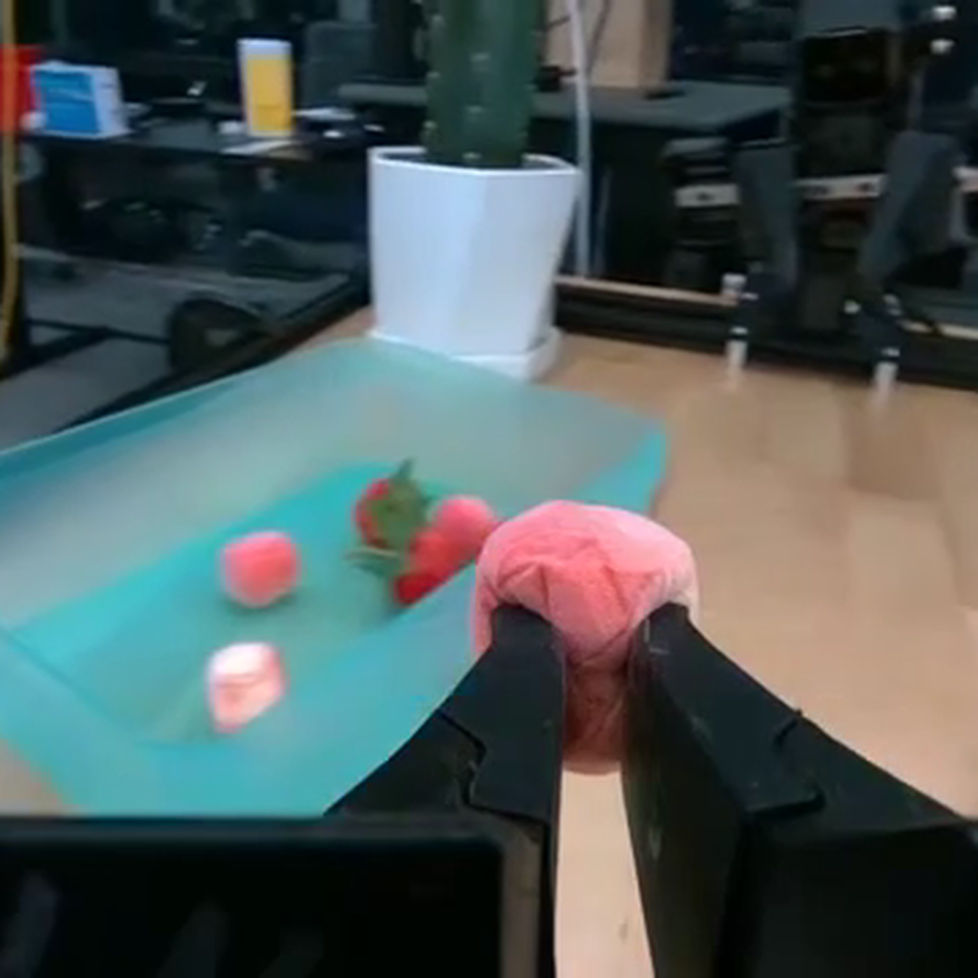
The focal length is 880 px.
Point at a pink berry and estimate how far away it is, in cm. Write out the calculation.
Position in the image: (259, 558)
Endpoints: (224, 586), (297, 550)
Apparent size = sqrt((297 - 224)^2 + (586 - 550)^2) = 81 px
Real size: about 3.2 cm
Distance from the camera = focal length * real size / apparent size = 880 * 3.2 / 81 = 34.8 cm
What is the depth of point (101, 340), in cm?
313.1
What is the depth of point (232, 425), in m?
0.448
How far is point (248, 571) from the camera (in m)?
0.355
